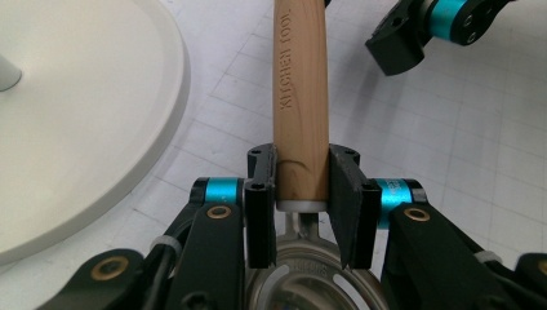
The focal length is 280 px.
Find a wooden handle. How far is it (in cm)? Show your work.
Position in the image: (301, 92)
Opposite edges: (274, 105), (327, 105)
Size in the image = 327 − 274 = 53 px
Actual size ≈ 1.8 cm
Distance = focal length × actual size ÷ size in the image = 280 × 1.8 ÷ 53 = 9.5 cm
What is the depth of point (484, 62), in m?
0.186
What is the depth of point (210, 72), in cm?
18.1
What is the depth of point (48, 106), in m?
0.156
